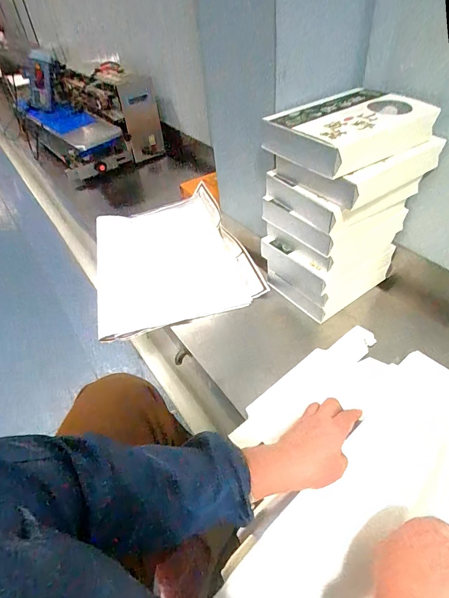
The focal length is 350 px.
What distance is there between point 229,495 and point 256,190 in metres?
0.672

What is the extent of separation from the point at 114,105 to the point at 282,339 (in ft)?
3.126

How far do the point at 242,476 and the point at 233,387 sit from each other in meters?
0.260

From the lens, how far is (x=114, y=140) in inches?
39.85

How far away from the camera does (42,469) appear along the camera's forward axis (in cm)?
27.3

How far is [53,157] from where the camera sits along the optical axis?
120.2 cm

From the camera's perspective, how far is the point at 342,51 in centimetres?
59.9

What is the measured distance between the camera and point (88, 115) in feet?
3.799

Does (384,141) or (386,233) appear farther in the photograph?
(386,233)

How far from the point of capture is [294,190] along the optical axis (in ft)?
1.872

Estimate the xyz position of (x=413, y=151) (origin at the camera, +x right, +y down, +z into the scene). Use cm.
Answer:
(28.7, -22.4, 52.8)

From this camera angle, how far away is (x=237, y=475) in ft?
1.143

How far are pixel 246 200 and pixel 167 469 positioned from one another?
67.0 cm

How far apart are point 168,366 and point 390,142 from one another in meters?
0.892

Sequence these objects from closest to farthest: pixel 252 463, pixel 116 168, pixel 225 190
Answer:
pixel 252 463
pixel 225 190
pixel 116 168

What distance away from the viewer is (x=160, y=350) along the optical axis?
112.7 centimetres

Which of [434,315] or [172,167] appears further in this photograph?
[172,167]

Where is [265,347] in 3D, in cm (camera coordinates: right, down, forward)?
(7.8, 9.1, 65.8)

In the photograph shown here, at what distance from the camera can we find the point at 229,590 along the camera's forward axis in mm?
401

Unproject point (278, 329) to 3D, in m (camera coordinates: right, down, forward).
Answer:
(0.108, 0.061, 0.686)

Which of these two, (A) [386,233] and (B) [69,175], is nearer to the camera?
(A) [386,233]

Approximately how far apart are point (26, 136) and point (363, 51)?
1.193 meters

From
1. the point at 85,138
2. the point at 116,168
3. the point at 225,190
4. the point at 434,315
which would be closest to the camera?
the point at 434,315
